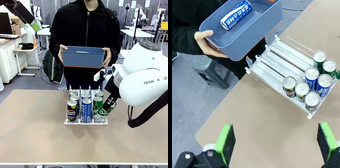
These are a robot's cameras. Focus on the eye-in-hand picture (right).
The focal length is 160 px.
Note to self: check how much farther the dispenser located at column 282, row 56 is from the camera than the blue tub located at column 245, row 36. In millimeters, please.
256 mm
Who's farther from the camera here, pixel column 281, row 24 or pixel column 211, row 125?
Pixel column 281, row 24
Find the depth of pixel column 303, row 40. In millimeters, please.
746 mm
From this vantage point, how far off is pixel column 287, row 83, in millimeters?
567 mm
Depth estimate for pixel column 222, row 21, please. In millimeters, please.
546 mm
